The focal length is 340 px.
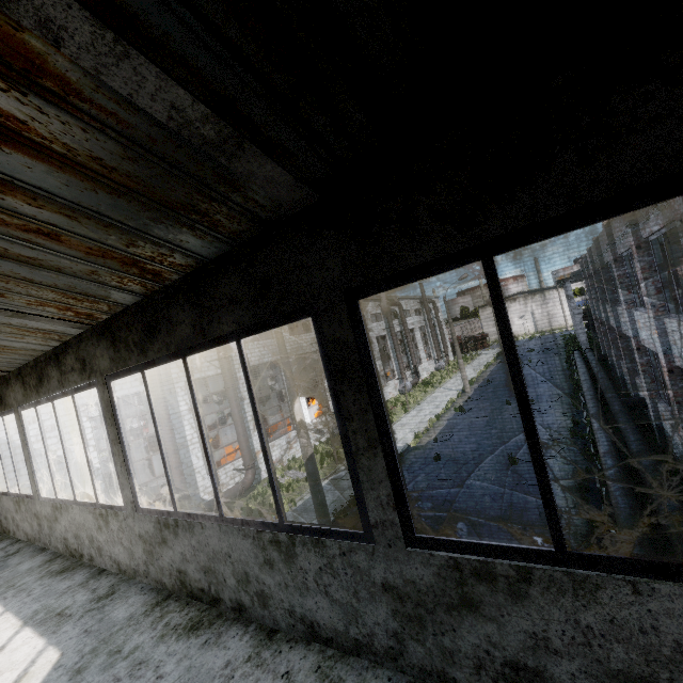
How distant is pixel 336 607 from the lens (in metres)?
2.31

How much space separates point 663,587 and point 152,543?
414 centimetres

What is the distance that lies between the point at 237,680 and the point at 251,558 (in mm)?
699

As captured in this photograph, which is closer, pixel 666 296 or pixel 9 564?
pixel 9 564

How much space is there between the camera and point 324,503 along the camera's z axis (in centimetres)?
1203

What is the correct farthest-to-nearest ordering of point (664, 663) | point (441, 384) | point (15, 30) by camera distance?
point (441, 384) > point (664, 663) > point (15, 30)

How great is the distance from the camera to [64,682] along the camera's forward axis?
2.67m

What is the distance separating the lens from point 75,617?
137 inches

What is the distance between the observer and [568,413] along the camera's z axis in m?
19.3

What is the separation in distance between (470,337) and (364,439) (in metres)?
65.5

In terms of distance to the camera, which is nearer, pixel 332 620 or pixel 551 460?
pixel 332 620

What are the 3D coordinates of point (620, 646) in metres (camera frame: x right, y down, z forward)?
(1.20, 1.31, 1.46)

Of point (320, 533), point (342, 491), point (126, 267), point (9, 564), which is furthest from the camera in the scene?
point (342, 491)

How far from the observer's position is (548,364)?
3456 cm

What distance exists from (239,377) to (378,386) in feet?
66.4

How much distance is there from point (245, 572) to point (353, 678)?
3.64 feet

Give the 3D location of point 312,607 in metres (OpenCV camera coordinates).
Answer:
(-0.21, 1.90, 2.44)

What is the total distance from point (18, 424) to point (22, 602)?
9.00 ft

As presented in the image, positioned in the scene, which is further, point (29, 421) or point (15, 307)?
point (29, 421)

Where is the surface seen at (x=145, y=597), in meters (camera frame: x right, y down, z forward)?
(-2.02, 2.64, 3.53)

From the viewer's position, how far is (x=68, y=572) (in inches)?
177

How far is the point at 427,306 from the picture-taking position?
49.6 meters

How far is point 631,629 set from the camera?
1.44m
